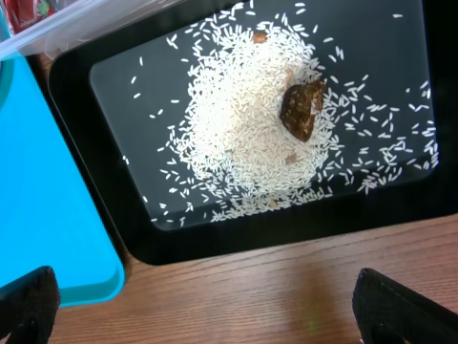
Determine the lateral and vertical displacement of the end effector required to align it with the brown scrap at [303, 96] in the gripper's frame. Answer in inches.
2.7 inches right, 1.1 inches up
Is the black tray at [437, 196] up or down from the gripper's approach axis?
down
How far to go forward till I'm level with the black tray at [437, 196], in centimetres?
13.3 centimetres
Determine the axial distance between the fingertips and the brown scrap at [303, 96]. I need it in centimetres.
14.4 centimetres
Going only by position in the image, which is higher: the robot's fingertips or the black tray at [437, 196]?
the black tray at [437, 196]
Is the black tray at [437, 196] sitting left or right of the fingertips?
right
